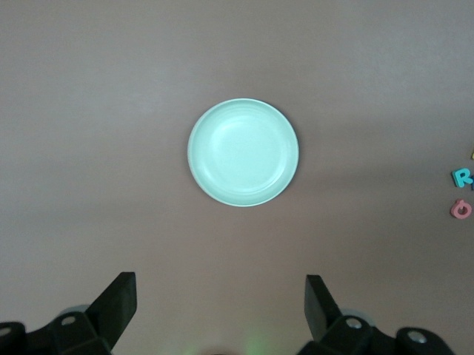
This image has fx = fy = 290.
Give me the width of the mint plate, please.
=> 203 mm
